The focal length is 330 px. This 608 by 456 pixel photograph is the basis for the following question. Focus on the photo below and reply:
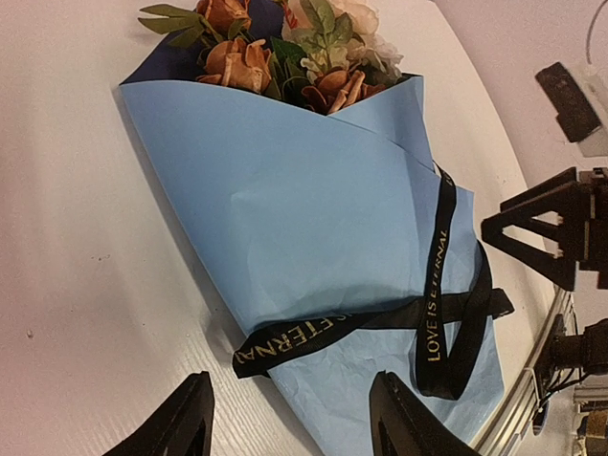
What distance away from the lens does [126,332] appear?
0.526 ft

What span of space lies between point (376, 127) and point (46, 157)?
0.214 meters

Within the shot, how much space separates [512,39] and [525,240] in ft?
1.363

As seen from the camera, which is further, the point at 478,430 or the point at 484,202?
the point at 484,202

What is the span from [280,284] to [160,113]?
120 millimetres

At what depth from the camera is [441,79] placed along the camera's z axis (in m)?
0.448

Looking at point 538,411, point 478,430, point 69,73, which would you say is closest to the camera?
point 69,73

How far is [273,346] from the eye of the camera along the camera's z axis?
16.3 centimetres

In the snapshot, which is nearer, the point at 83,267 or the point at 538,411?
the point at 83,267

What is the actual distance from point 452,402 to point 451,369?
1.30 inches

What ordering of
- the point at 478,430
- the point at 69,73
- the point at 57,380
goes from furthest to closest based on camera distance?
the point at 478,430 > the point at 69,73 > the point at 57,380

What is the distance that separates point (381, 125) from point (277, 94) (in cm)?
7.4

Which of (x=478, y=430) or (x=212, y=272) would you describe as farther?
(x=478, y=430)

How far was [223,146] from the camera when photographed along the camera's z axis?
0.570ft

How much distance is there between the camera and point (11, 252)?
0.131m

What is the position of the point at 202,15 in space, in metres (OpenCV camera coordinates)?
(-0.072, -0.152, 0.191)

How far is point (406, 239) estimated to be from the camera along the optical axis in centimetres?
22.3

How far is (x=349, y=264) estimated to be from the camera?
202 mm

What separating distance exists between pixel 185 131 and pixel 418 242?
17.6 cm

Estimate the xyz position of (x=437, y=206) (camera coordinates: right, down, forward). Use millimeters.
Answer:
(112, -17, 260)

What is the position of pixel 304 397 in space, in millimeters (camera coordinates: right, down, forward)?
(1, 102, 178)

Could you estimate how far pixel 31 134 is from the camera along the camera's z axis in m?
0.147

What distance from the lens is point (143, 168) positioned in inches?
7.31
